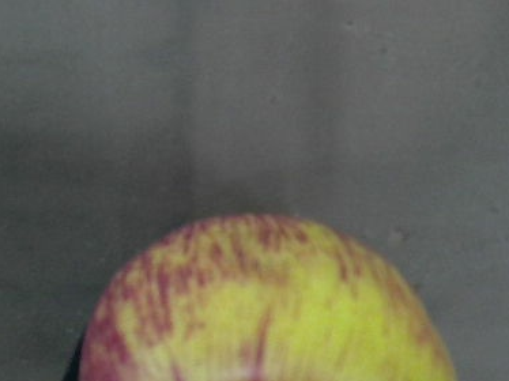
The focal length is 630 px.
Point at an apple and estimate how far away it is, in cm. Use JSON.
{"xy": [256, 347], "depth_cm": 9.5}
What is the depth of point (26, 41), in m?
0.15
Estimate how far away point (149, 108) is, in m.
0.15
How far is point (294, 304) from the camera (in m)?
0.10
